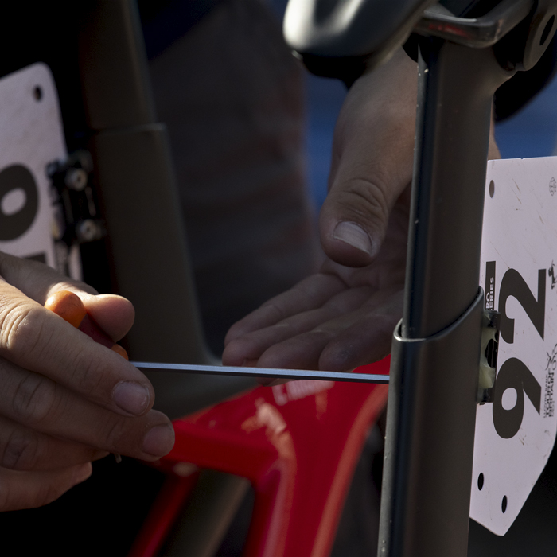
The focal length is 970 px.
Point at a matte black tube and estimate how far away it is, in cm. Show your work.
Position in the image: (448, 182)
Opposite edges: (434, 333), (462, 46)
Apparent size = √((462 − 434)² + (333 − 46)²) = 288 px
Real size ≈ 13.0 cm
Distance from the camera = focal length × real size / apparent size = 970 × 13.0 / 288 = 43.8 cm
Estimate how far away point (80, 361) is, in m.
0.567
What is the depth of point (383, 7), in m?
0.384
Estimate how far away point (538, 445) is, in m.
0.583
